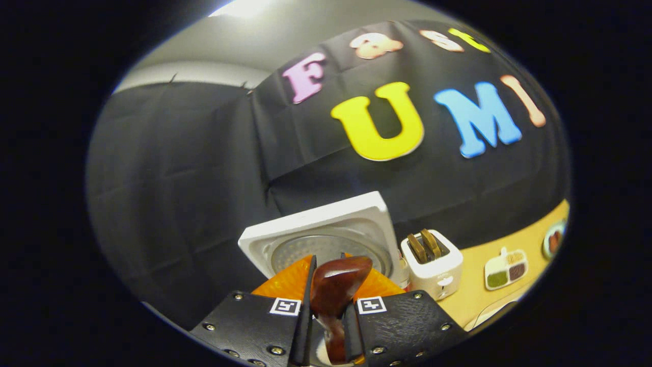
| Euclidean distance the wooden spoon at pixel (336, 288) to the surface at (251, 275) | 87.2 cm |
| depth at the wooden spoon at pixel (336, 288) | 6.1 cm |
| the surface at (346, 188) distance to camera | 65.6 cm |
